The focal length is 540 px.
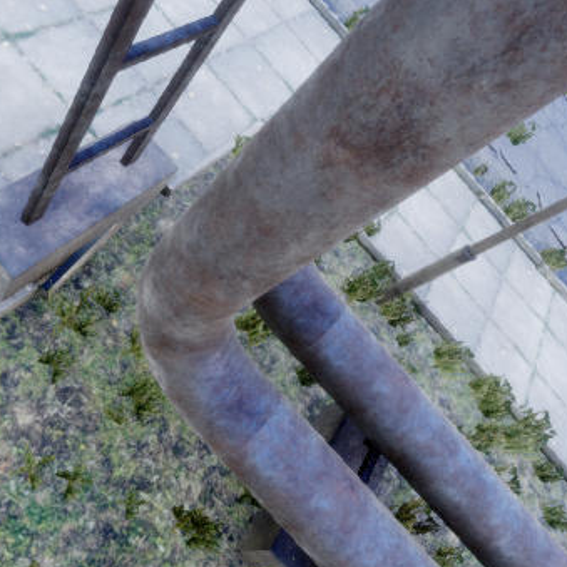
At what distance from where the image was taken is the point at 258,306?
4071 mm

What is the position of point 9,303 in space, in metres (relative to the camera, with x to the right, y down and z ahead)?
(-2.00, 0.14, 3.81)

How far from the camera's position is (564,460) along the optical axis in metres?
7.06

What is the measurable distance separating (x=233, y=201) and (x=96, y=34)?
4.41m

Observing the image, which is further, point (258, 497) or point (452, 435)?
point (452, 435)

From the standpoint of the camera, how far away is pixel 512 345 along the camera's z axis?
7.70 meters

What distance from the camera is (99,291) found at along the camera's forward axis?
13.9 ft

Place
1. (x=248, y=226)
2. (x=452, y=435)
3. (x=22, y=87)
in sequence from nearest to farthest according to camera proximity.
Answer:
(x=248, y=226)
(x=452, y=435)
(x=22, y=87)

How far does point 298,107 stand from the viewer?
1838 mm

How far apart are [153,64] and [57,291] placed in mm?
2980

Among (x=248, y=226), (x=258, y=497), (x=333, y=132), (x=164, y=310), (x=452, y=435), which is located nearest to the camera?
(x=333, y=132)

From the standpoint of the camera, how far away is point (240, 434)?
3.32 meters

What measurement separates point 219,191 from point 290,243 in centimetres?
39

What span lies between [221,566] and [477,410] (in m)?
3.81

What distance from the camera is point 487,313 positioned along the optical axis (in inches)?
301

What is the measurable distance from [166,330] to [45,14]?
13.6 feet

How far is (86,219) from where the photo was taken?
391cm

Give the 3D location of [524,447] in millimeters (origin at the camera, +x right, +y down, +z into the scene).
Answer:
(2767, 1874, 6488)

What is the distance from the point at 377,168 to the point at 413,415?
2.85 m

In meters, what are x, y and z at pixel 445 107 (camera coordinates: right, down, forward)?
(0.46, -0.50, 1.51)

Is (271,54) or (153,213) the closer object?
(153,213)

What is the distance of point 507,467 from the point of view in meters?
6.02

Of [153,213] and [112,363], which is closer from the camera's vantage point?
[112,363]
